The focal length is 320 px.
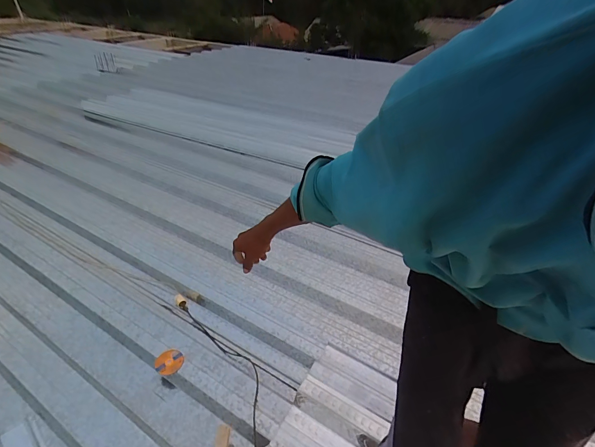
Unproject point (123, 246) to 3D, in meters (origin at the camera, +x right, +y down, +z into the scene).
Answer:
(-1.011, 0.133, 1.863)

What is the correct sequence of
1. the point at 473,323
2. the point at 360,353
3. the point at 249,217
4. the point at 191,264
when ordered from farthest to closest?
the point at 249,217
the point at 191,264
the point at 360,353
the point at 473,323

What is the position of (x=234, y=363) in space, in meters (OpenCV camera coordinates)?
(-0.257, 0.568, 1.300)

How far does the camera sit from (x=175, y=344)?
133.2 centimetres

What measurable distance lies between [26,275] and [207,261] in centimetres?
96.5

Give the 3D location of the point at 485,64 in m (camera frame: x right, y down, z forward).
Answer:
(0.111, -0.094, 0.189)

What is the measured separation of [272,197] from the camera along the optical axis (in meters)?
2.395

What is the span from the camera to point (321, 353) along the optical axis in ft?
4.224

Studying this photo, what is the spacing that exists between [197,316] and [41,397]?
0.600 m

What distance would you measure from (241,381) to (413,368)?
819 mm

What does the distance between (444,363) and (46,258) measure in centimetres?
210.5

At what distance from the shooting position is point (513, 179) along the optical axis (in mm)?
198

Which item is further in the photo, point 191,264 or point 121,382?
point 191,264

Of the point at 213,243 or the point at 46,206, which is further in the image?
the point at 46,206

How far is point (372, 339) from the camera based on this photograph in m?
1.425

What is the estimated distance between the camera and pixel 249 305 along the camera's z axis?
1.504 m

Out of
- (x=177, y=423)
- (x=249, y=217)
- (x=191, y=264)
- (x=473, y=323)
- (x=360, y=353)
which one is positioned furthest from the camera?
(x=249, y=217)

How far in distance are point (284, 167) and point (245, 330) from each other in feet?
5.570

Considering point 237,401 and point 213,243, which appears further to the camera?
point 213,243

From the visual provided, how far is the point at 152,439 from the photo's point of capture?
1.072 m

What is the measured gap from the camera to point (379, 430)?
1.030 meters

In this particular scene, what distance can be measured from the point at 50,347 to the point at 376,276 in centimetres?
155.2

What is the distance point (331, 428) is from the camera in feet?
3.506
